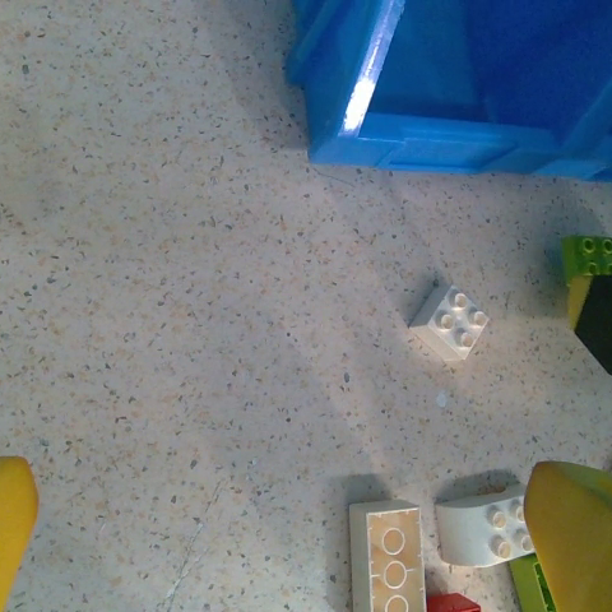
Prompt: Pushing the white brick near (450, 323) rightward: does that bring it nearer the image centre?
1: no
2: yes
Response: 1: no

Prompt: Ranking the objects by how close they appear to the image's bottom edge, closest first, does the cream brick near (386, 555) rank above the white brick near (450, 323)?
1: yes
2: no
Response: 1: yes

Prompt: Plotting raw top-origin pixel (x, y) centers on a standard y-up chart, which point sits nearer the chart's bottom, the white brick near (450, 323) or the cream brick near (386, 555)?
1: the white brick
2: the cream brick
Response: 1: the white brick

